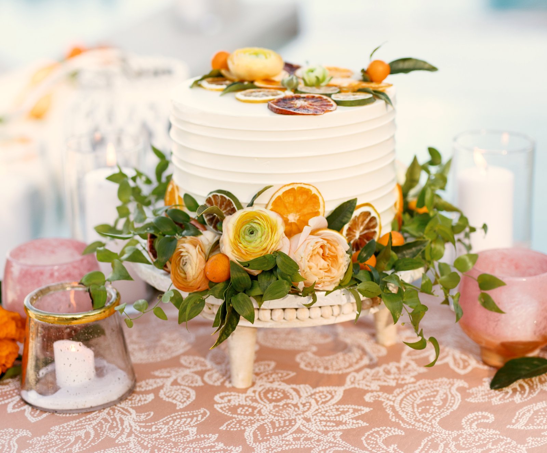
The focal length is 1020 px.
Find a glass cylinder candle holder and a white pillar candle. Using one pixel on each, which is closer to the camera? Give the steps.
Glass cylinder candle holder: pixel (74, 352), depth ≈ 89.6 cm
White pillar candle: pixel (488, 205), depth ≈ 111.1 cm
Compare the depths: 89.6 < 111.1
Answer: glass cylinder candle holder
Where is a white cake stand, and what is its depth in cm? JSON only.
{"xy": [285, 318], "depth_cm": 89.1}
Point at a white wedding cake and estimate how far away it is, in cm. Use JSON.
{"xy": [284, 150], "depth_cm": 89.5}
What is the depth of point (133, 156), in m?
1.162
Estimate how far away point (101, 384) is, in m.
0.918
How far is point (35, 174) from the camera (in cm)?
150.5
